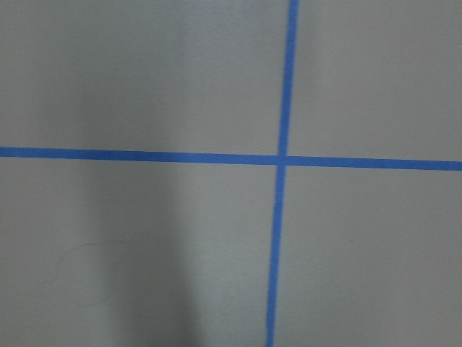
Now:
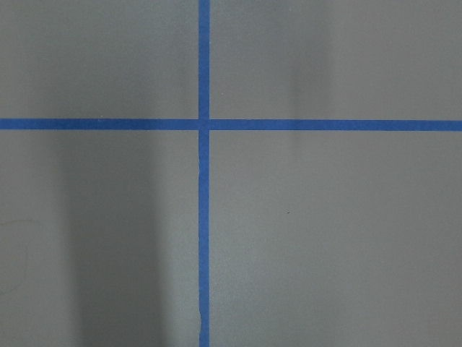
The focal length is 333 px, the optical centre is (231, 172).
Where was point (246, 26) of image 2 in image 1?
[323, 75]
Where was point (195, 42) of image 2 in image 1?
[278, 88]
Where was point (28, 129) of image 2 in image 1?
[127, 158]
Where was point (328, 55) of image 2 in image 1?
[393, 102]
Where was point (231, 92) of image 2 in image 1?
[306, 132]
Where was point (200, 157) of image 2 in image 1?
[276, 188]
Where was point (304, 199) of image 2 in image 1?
[365, 227]
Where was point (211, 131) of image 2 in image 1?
[286, 167]
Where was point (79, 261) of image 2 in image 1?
[164, 276]
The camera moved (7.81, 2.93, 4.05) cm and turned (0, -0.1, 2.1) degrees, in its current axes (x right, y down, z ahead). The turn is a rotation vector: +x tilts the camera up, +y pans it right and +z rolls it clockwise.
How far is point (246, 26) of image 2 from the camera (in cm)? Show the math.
Same point in image 1: (323, 75)
Lens distortion: small
With the camera's turn undone = (323, 75) rotated by (0, 0.1, -2.1) degrees = (320, 72)
Disparity in x = 320 - 246 = 74 px
Pixels from centre = 320 - 231 = 89 px
Depth = (focal length · move right - pixels from centre · move ahead) / disparity = (333 · 7.81 - 89 · 4.05) / 74 = (2600.73 - 360.45) / 74 = 2240.28 / 74 = 30.3 cm
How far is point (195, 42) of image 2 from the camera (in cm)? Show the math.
Same point in image 1: (278, 88)
Lens distortion: small
With the camera's turn undone = (278, 88) rotated by (0, 0.1, -2.1) degrees = (275, 86)
Disparity in x = 275 - 195 = 80 px
Pixels from centre = 275 - 231 = 44 px
Depth = (focal length · move right - pixels from centre · move ahead) / disparity = (333 · 7.81 - 44 · 4.05) / 80 = (2600.73 - 178.2) / 80 = 2422.53 / 80 = 30.3 cm
